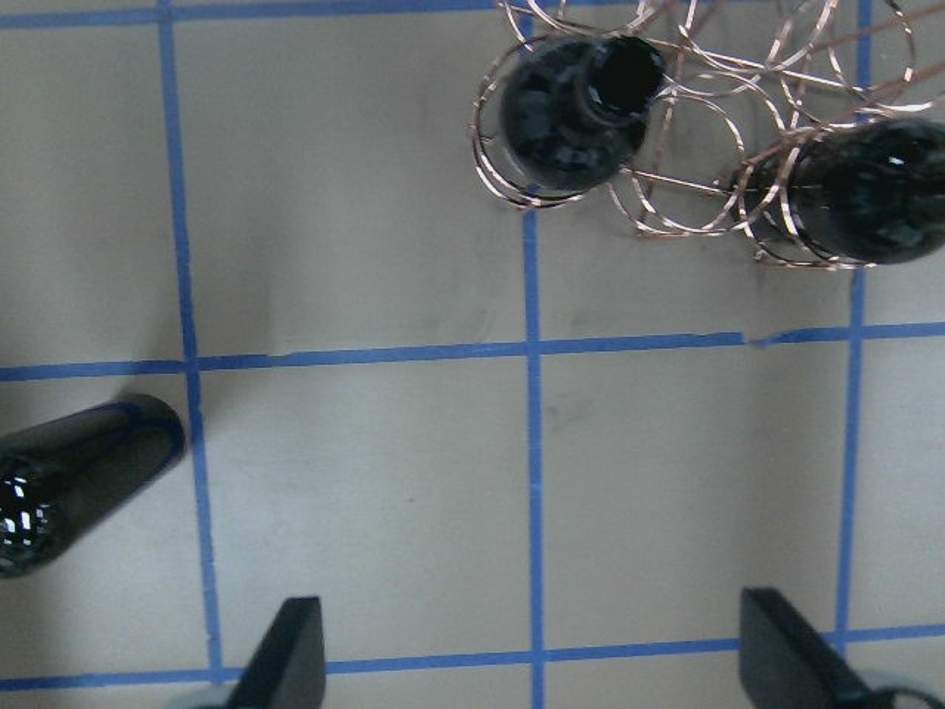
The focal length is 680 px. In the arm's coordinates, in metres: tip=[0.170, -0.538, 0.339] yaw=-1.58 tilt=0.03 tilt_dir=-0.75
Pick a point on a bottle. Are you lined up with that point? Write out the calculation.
Bottle: pixel (70, 468)
Going straight down, the gripper lands at: (483, 404)
Offset right in the picture ≈ -0.219 m
Offset up in the picture ≈ -0.011 m
Picture right, in the arm's axes = (cos(yaw), sin(yaw)) = (cos(-1.58), sin(-1.58)) = (-0.009, -1.000)
Picture up, in the arm's axes = (-sin(yaw), cos(yaw)) = (1.000, -0.009)
Move = offset right · picture right + offset up · picture up = -0.219 · (-0.009, -1.000) + (-0.011) · (1.000, -0.009) = (-0.009, 0.219) m
Target = tip + move = (0.170, -0.538) + (-0.009, 0.219) = (0.161, -0.319) m
Length of the move = √((-0.009)² + 0.219²) = 0.219 m
Lined up (within 0.02 m)? 0.219 ≥ 0.02, so no
